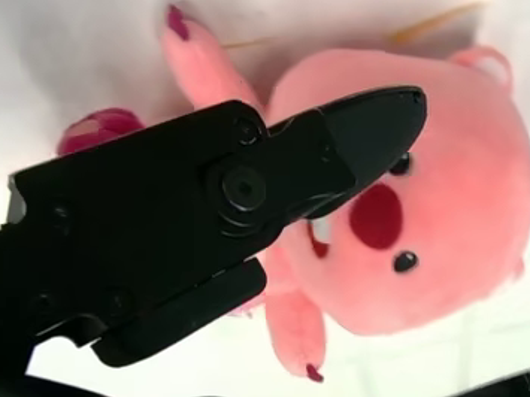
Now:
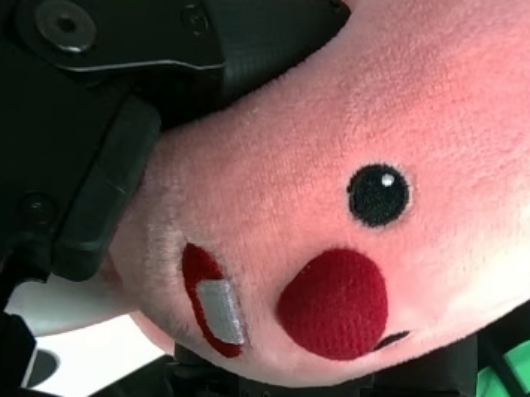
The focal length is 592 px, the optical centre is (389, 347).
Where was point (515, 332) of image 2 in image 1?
out of view
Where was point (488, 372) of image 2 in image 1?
out of view
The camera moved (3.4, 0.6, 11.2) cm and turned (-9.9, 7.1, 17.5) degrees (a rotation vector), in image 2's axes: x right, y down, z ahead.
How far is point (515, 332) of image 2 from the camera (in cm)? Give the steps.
Match in image 1: out of view, so can't triangulate
Depth ≈ 74.2 cm
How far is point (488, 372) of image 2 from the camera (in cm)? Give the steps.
Match in image 1: out of view, so can't triangulate
Depth ≈ 73.1 cm
